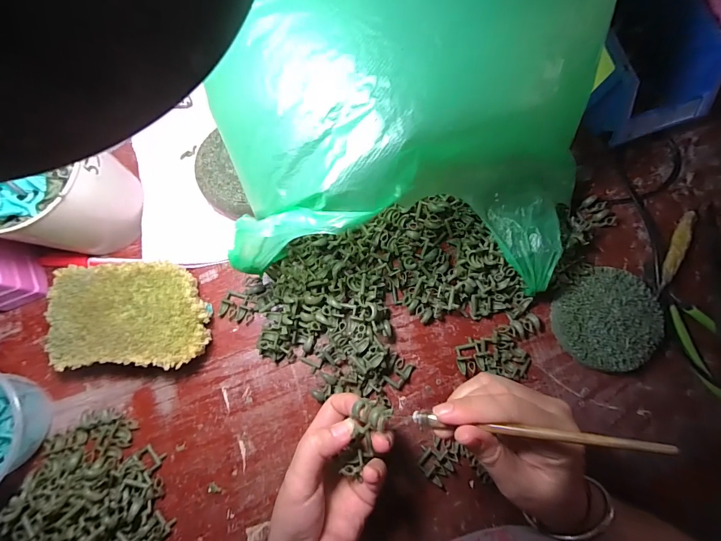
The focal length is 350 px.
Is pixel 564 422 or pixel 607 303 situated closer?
pixel 564 422

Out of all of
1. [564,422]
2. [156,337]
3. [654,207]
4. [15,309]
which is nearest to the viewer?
[564,422]

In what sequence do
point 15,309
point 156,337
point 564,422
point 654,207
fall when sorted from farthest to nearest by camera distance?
point 654,207
point 15,309
point 156,337
point 564,422

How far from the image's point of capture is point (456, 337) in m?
0.370

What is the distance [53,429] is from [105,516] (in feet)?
0.346

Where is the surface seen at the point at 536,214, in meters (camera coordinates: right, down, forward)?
(0.166, -0.053, 0.334)

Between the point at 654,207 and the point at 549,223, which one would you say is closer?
the point at 549,223

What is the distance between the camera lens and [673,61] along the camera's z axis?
0.409 m

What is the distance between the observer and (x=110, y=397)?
34.6cm

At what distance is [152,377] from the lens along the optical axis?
352 mm

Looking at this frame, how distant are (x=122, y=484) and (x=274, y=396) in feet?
0.478

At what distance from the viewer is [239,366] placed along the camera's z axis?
0.356 metres

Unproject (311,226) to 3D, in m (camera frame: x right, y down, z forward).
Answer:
(-0.032, -0.028, 0.230)

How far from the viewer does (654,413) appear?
36.3cm

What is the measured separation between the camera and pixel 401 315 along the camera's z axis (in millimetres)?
372

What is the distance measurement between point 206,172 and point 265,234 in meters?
0.161

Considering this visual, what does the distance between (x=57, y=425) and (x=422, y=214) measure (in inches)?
16.20

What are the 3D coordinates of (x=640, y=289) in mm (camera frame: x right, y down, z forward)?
(288, 20, 366)

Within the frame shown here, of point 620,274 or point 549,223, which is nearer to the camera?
point 549,223

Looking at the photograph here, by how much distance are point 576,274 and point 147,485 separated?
0.461 meters

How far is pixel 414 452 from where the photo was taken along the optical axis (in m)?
0.344

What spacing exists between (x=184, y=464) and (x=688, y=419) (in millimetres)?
508

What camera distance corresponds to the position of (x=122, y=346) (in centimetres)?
31.4
